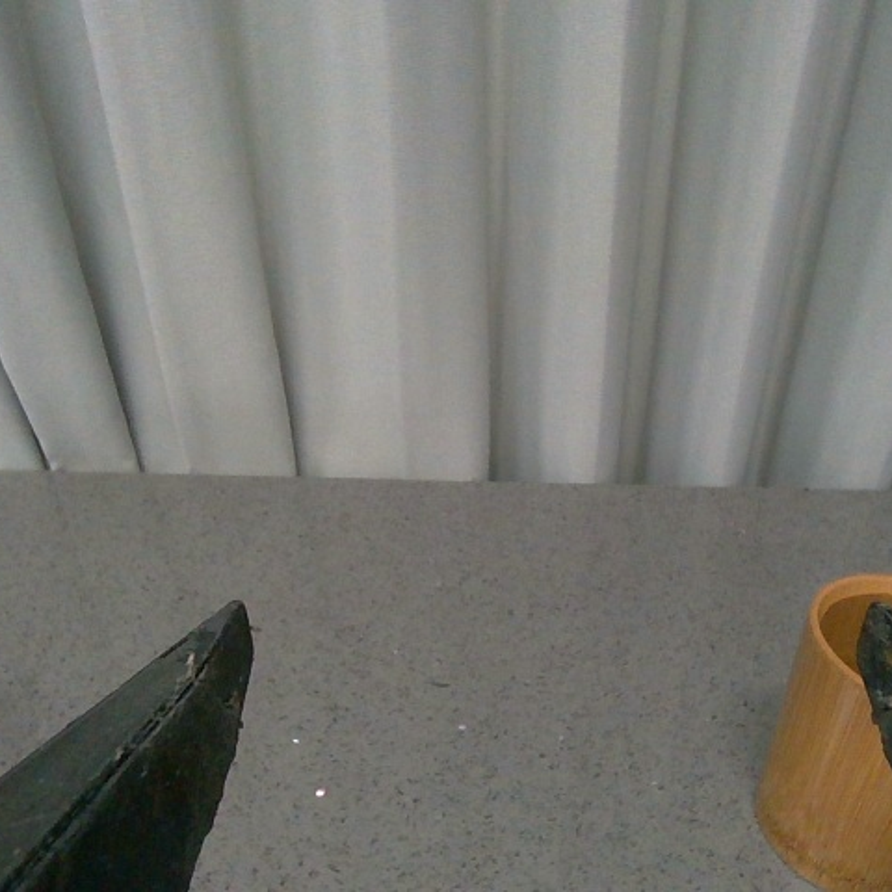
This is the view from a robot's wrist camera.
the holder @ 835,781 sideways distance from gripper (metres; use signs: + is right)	+0.144
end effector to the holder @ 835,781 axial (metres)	0.127
